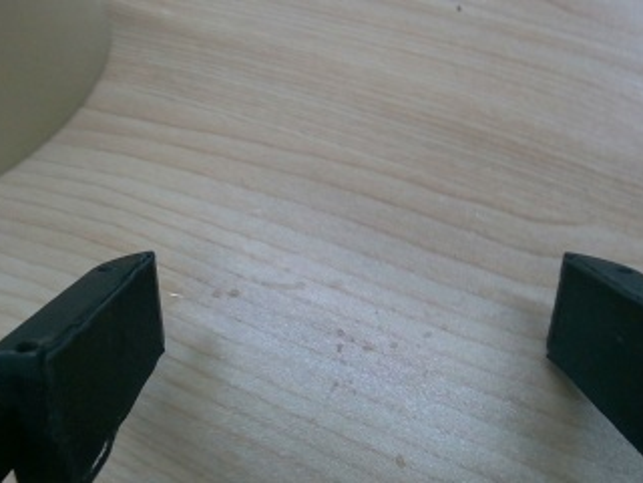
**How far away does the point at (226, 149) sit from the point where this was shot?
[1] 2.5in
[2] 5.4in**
2

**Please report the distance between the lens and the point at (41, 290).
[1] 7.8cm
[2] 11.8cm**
2

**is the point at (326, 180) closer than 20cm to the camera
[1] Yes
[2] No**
1

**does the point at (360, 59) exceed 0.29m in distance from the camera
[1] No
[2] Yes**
1

